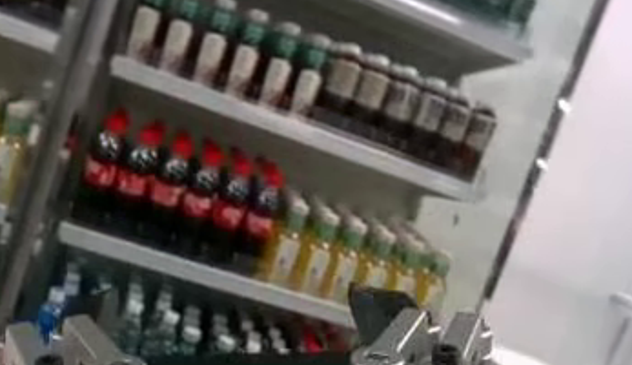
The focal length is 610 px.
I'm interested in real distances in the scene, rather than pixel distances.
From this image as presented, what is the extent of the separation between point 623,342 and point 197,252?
2.925ft

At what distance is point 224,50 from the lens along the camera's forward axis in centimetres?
128.0

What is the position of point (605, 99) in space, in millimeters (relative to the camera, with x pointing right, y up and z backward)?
(930, 266, -2081)

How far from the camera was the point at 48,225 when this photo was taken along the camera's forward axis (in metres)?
1.110

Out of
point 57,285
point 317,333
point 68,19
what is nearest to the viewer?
point 68,19

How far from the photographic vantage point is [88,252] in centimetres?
142.2

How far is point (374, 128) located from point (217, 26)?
415 millimetres

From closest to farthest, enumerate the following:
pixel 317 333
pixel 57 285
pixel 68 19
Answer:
pixel 68 19 → pixel 57 285 → pixel 317 333

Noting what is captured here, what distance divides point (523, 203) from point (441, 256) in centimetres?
21.9

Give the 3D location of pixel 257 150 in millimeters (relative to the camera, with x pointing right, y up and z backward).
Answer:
(-156, 82, -1572)

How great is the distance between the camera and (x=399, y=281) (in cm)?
140.3

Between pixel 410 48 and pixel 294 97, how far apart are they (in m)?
0.428

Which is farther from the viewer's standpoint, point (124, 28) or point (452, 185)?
point (452, 185)

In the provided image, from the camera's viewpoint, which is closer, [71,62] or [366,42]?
[71,62]

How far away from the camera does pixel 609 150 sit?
6.952ft

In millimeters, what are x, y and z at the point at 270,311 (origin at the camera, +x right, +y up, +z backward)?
(-121, -333, -1551)

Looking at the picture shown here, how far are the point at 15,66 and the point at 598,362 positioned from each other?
4.837 feet

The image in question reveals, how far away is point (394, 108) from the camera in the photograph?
137.3cm

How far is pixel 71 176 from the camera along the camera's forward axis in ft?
3.826

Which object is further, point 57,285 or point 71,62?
point 57,285

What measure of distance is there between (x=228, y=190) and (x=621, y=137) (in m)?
1.461

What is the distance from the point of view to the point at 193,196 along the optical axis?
4.172 ft

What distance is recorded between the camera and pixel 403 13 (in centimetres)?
136.5
